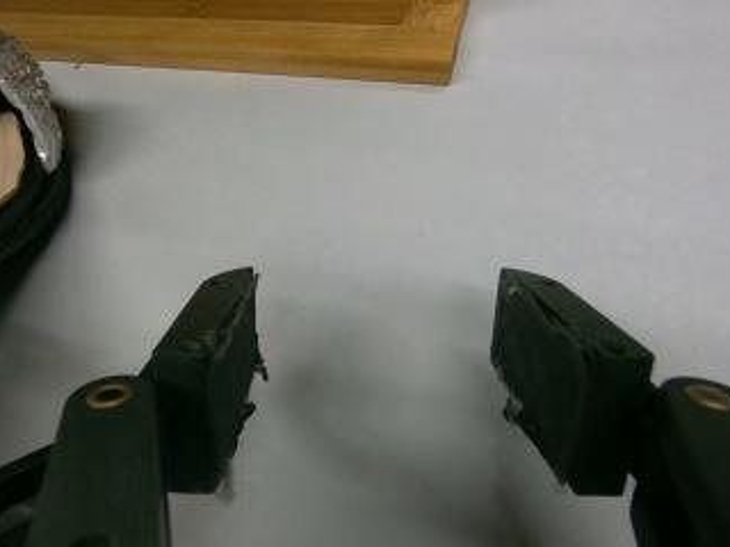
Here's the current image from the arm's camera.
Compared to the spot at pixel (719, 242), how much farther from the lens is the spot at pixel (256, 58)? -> It's 2.0 inches deeper.
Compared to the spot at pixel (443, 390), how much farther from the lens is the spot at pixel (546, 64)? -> It's 2.3 inches deeper.
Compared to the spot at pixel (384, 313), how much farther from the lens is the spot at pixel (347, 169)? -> It's 1.1 inches deeper.
